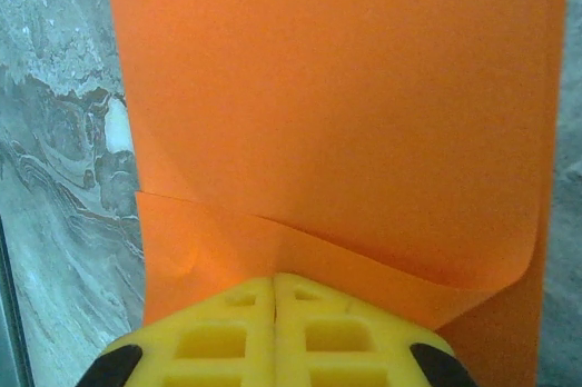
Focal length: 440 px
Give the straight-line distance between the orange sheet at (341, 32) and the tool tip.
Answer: 0.057 m
